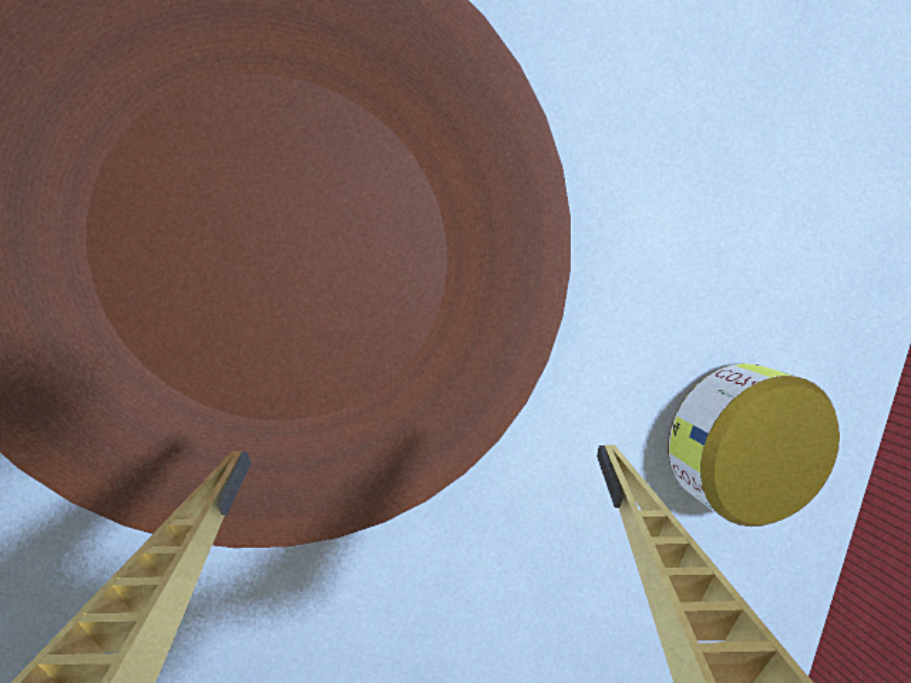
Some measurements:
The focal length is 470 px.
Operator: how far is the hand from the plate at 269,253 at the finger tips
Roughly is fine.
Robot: Close to 0.12 meters.
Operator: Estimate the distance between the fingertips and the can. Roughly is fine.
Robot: 0.19 meters.
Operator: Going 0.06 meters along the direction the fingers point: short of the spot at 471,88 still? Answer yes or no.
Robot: Yes
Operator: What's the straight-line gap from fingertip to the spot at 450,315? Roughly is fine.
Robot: It's 0.09 meters.
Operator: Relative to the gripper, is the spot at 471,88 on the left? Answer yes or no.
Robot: No
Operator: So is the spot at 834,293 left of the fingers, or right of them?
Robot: Pretty sure it's right.
